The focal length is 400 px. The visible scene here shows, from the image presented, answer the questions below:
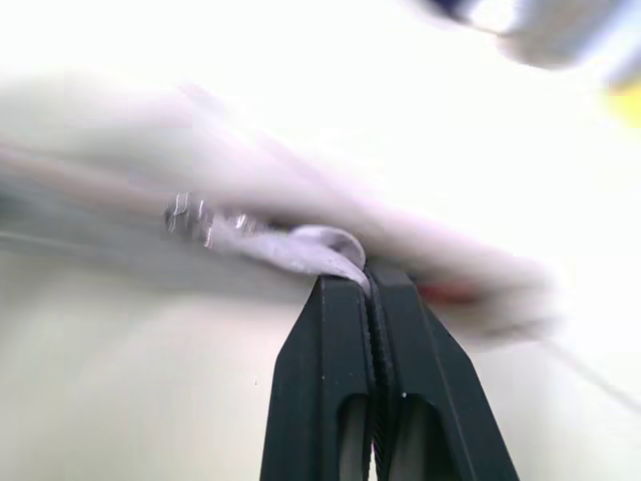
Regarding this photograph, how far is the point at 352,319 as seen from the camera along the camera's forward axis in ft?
0.233

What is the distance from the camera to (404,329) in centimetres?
6.8

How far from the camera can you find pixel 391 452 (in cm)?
6.4

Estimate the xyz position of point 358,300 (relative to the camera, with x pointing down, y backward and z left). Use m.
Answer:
(0.011, -0.076, -0.008)

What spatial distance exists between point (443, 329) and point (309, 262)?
0.036 meters

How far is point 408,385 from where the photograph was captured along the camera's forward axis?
0.060 m

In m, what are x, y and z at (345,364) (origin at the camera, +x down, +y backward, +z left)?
(0.020, -0.063, -0.005)

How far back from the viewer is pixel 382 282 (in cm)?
8.2

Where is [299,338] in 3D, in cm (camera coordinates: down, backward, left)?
(1.7, -6.9, 0.3)

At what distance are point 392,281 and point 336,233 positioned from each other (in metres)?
0.026

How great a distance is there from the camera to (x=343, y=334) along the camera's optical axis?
6.8cm

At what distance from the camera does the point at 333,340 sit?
0.067 metres

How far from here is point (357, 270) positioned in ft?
0.286

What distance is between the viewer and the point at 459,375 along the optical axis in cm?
6.2
